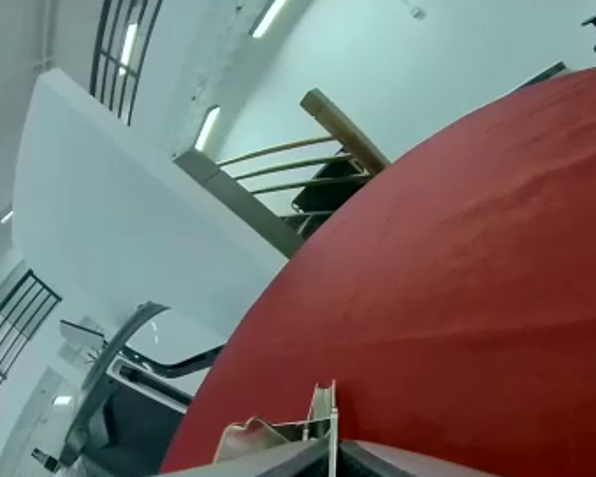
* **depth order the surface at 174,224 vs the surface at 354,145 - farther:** the surface at 354,145
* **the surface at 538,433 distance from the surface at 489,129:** 36.3 cm
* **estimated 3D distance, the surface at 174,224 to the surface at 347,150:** 158.4 cm
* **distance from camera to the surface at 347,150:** 219.0 cm
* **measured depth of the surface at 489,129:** 29.9 cm
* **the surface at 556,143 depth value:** 17.0 cm
